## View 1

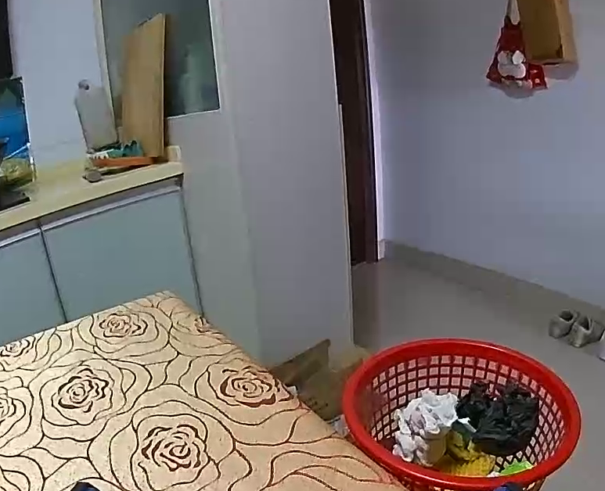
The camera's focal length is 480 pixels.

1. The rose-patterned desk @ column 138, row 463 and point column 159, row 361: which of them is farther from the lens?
Point column 159, row 361.
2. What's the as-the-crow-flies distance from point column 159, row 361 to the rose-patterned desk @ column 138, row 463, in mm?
154 millimeters.
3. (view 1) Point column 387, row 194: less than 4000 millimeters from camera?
Yep.
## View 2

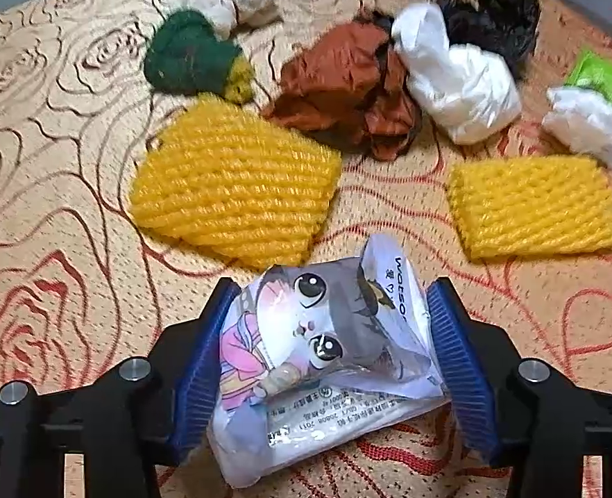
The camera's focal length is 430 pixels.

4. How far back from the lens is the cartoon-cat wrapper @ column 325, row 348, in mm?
96 millimeters.
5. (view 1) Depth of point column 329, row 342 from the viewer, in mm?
1321 millimeters.
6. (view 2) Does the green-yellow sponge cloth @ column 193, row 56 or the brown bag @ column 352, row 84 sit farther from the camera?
The green-yellow sponge cloth.
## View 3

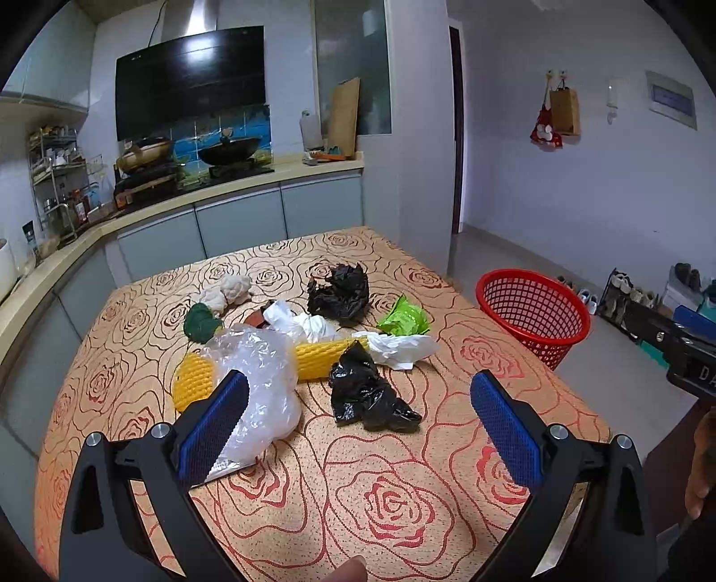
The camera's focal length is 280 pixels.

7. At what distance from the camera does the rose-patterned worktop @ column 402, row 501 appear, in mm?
161 millimeters.
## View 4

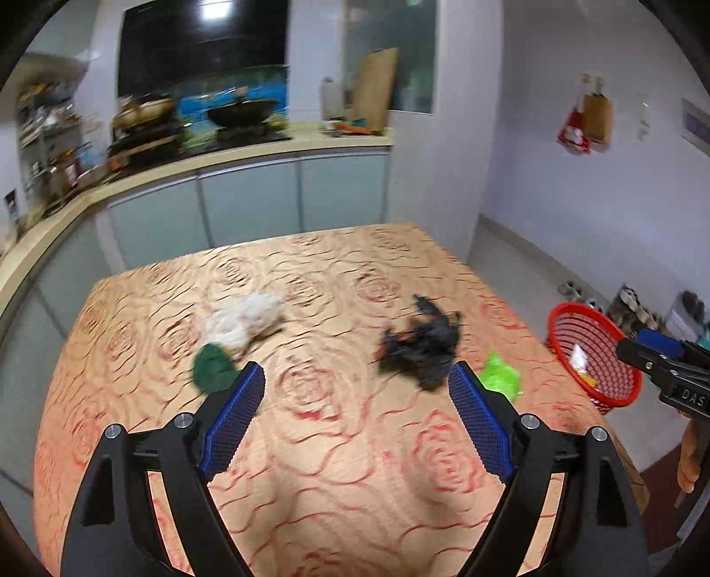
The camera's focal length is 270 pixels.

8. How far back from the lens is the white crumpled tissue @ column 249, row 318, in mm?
258 millimeters.
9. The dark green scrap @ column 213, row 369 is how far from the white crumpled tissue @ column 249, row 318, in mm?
66 millimeters.
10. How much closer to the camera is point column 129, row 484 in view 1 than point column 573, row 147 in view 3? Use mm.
941 millimeters.
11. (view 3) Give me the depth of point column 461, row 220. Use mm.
2476 millimeters.
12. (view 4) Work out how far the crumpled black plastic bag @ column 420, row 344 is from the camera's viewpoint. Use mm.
225 millimeters.
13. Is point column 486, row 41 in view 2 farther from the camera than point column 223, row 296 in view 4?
Nope.
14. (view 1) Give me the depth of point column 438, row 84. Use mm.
2160 millimeters.
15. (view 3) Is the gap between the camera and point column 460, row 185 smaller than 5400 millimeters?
Yep.
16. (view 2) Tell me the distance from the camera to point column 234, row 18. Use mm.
256 millimeters.
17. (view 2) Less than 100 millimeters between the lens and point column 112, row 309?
Nope.
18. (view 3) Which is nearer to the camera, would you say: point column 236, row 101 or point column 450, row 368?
Point column 450, row 368.
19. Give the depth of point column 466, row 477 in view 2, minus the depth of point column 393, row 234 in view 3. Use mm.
-1026 millimeters.
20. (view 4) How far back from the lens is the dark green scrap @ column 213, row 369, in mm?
209 millimeters.
